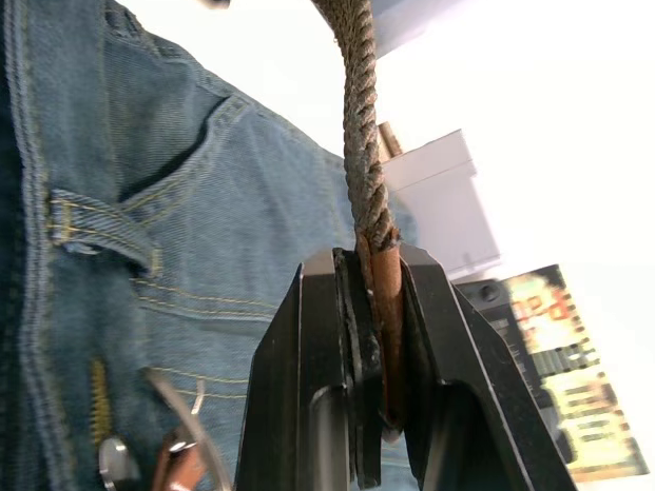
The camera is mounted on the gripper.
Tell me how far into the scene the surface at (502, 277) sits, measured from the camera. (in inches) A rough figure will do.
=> About 24 inches.
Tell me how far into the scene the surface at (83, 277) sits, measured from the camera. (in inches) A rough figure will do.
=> About 5 inches.
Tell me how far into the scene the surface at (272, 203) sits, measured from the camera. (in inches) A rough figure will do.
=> About 11 inches.
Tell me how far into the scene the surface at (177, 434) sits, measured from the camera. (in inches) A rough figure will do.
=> About 5 inches.
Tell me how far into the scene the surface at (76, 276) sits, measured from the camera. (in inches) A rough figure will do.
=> About 5 inches.
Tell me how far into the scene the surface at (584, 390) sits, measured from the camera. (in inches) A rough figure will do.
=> About 20 inches.
